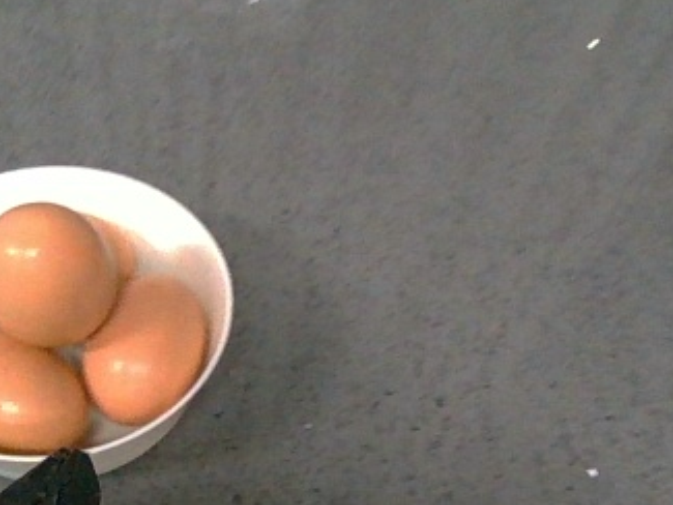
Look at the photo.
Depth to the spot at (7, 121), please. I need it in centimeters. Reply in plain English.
From where the picture was taken, the spot at (7, 121) is about 39.8 cm away.
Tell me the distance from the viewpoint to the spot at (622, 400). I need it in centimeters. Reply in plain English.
The spot at (622, 400) has a depth from the camera of 34.8 cm.
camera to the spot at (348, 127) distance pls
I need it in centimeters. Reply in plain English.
The range from the camera to the spot at (348, 127) is 43.6 cm.
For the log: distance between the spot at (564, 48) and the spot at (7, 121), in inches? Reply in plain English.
Straight-line distance, the spot at (564, 48) to the spot at (7, 121): 13.0 in.
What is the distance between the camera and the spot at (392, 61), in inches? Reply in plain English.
The range from the camera to the spot at (392, 61) is 18.9 in.
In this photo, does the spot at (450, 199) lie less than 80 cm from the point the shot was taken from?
Yep
